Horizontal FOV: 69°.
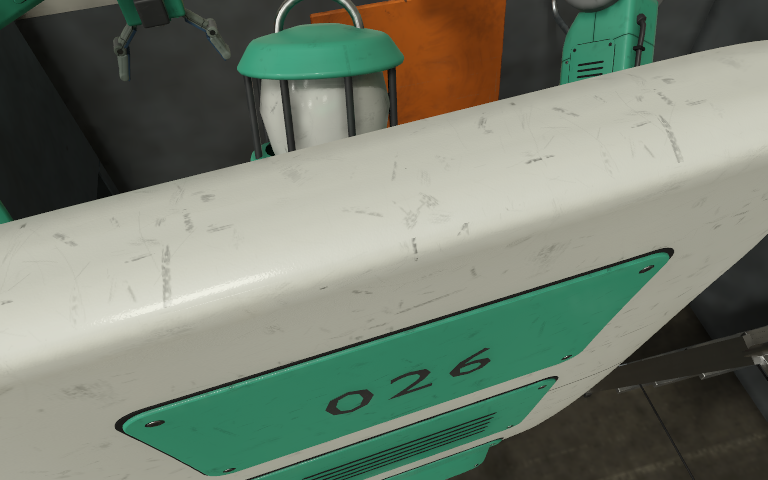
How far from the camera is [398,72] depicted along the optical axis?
4.291 feet

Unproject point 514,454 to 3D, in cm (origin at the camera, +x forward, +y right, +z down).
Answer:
(180.8, 42.0, 69.0)

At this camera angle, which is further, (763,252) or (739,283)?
(739,283)

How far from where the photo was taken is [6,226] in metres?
0.18

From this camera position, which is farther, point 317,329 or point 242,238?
point 317,329

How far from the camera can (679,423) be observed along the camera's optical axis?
1.85m

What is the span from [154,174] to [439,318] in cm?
159.6

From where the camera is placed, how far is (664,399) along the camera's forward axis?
6.233ft

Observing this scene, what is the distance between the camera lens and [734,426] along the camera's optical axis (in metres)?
1.84

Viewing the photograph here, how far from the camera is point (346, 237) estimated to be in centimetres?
17.2

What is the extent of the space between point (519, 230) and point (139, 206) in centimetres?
12.2

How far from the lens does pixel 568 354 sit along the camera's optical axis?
0.38 m

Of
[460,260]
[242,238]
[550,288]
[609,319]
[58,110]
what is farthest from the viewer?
[58,110]

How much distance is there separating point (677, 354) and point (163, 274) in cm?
148.5

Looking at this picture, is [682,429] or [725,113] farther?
[682,429]

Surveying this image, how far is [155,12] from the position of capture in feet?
2.21

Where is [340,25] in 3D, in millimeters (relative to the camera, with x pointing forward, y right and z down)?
(442, -34, -168)

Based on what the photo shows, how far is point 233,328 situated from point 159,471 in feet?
0.57

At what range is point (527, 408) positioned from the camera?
0.50 m

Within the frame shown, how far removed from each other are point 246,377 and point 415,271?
8.6 cm

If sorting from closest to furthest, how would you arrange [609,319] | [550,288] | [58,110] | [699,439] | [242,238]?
[242,238]
[550,288]
[609,319]
[58,110]
[699,439]

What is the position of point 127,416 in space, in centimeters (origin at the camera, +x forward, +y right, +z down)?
(21.7, -9.9, 6.8)

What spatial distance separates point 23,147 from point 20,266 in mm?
1060
